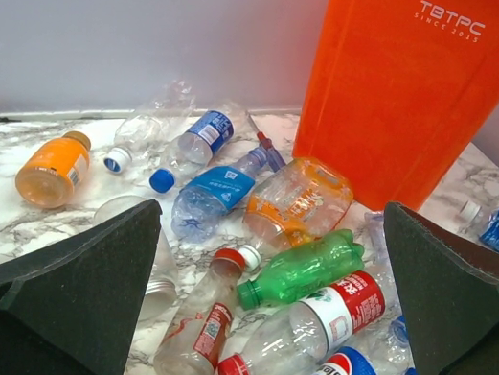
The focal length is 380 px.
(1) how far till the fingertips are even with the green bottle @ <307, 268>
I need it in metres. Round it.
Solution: 0.11 metres.
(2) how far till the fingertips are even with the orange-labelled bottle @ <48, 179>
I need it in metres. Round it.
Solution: 0.19 metres.
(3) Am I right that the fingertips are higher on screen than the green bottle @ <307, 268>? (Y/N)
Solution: Y.
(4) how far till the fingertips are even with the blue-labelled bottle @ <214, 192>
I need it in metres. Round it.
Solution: 0.21 metres.
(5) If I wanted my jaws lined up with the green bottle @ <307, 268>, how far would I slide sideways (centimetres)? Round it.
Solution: Right: 3 centimetres.
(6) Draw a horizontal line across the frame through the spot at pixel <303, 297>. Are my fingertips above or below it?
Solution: Above.
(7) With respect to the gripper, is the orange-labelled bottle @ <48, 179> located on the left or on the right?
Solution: Left.
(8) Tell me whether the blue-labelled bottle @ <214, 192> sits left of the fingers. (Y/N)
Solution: Y.
